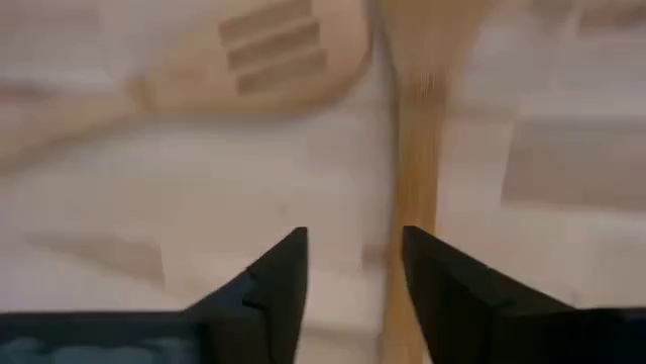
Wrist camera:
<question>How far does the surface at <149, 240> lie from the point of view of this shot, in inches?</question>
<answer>8.2 inches</answer>
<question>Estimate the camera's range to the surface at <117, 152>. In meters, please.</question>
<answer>0.194 meters</answer>
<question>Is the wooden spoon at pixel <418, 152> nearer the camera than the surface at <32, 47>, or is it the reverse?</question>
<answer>the wooden spoon at pixel <418, 152></answer>
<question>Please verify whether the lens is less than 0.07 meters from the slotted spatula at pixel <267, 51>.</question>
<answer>no</answer>
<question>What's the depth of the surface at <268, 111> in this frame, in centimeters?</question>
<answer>16.7 centimeters</answer>
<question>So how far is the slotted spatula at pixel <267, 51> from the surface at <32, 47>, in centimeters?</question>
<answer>14.6 centimeters</answer>
